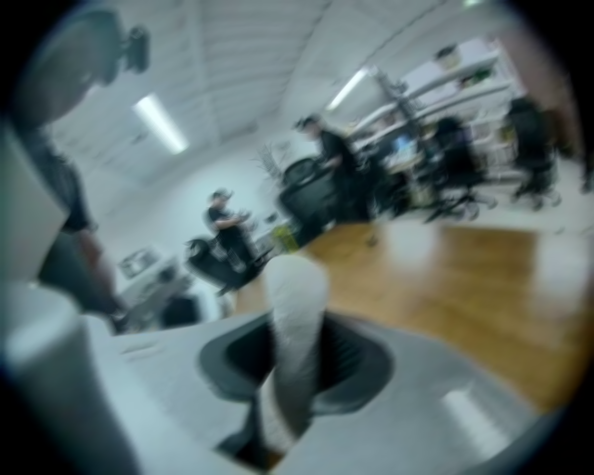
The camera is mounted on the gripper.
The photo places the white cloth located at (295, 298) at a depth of seventy millimetres.
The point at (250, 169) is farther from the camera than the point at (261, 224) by six hundred sixty-seven millimetres.
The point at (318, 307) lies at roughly seventy-three millimetres from the camera.
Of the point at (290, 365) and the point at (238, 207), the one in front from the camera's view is the point at (290, 365).
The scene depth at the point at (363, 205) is one thousand one hundred sixty-three millimetres.
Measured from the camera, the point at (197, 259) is seven hundred ninety-one millimetres away.
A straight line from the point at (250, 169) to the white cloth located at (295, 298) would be two thousand nine hundred fifty-one millimetres long.
